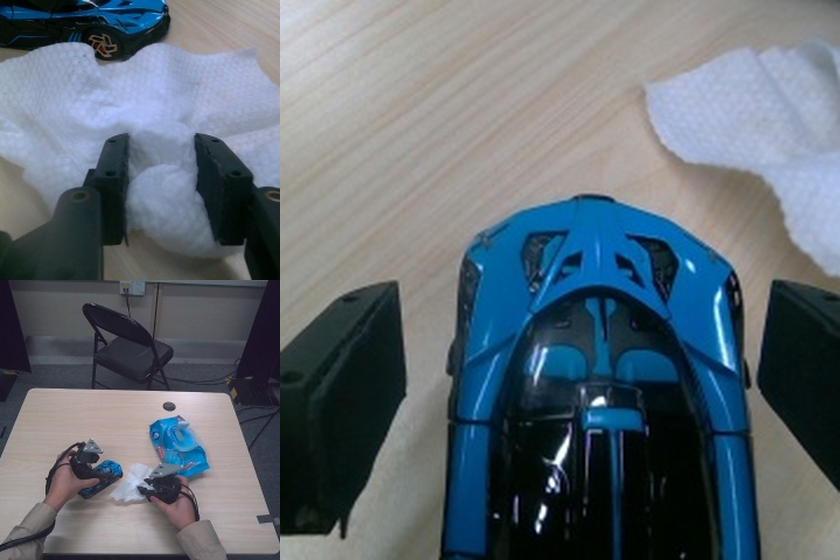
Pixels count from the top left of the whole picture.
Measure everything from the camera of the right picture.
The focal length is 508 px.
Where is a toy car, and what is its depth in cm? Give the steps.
Pixel: (598, 386)
Edges: (453, 378), (745, 378)
Apparent size = 745 - 453 = 292 px
Real size ≈ 6.3 cm
Distance = focal length · real size / apparent size = 508 · 6.3 / 292 = 11.0 cm
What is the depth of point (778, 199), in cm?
15.8
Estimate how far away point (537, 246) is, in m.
0.12
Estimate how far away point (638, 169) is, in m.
0.16
